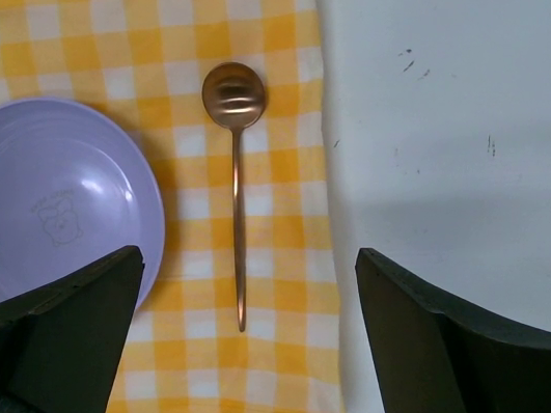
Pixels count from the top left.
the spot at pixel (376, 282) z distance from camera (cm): 13
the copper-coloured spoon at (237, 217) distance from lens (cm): 32
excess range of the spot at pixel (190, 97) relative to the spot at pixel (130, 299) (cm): 18
